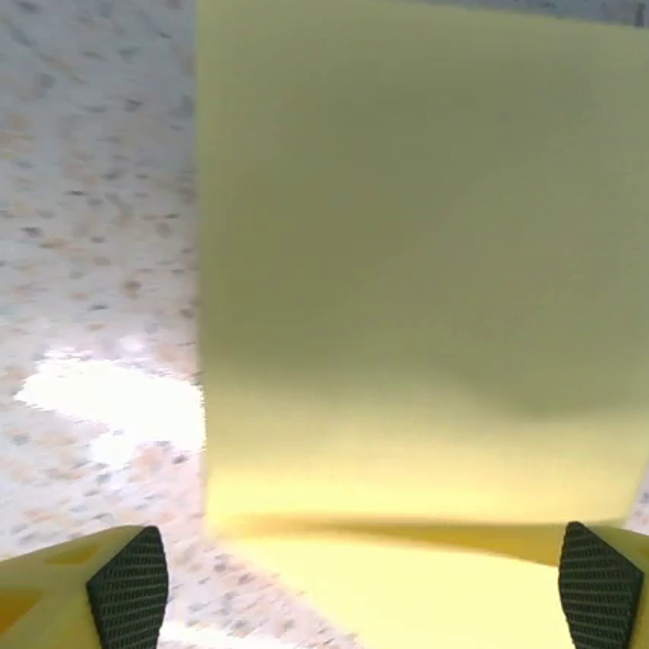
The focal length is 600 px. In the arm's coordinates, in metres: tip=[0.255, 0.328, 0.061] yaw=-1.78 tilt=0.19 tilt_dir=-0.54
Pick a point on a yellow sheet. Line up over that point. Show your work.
Yellow sheet: at (472, 216)
Spot straight below the gripper: (349, 421)
Gap right in the picture ≈ 0.028 m
Gap up in the picture ≈ 0.048 m
Picture right, in the arm's axes = (cos(yaw), sin(yaw)) = (cos(-1.78), sin(-1.78)) = (-0.208, -0.978)
Picture up, in the arm's axes = (-sin(yaw), cos(yaw)) = (0.978, -0.208)
Move = gap right × picture right + gap up × picture up = 0.028 × (-0.208, -0.978) + 0.048 × (0.978, -0.208) = (0.041, -0.037) m
Target = tip + move = (0.255, 0.328) + (0.041, -0.037) = (0.296, 0.291) m
Length of the move = √(0.041² + (-0.037)²) = 0.055 m
Lined up before the move (within 0.02 m)? 0.055 ≥ 0.02, so no
